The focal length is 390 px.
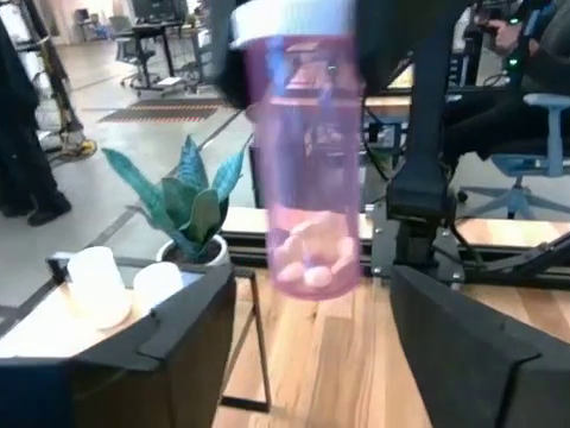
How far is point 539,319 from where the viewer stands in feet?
1.55

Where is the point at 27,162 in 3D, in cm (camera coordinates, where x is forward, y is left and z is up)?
(238.4, 160.1, 32.1)

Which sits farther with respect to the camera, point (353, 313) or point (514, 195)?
point (514, 195)

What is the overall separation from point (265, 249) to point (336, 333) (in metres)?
0.20

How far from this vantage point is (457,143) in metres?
1.50

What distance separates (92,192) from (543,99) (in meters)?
2.84

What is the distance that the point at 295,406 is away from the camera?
0.40 m

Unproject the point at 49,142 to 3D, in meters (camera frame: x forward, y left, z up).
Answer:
(3.554, 2.185, 0.666)

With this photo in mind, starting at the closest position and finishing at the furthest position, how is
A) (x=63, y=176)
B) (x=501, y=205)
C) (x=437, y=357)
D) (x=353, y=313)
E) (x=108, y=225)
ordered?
(x=437, y=357)
(x=353, y=313)
(x=501, y=205)
(x=108, y=225)
(x=63, y=176)

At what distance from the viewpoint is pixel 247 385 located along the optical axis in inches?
16.79

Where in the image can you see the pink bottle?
(308,178)

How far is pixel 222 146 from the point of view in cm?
349.2

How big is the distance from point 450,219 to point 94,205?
267.8cm

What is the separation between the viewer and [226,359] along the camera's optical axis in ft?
0.31

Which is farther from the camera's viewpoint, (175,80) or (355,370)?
(175,80)

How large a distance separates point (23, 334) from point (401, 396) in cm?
36.4

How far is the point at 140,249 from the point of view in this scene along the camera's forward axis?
217.4 cm

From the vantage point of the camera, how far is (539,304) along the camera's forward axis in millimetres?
495
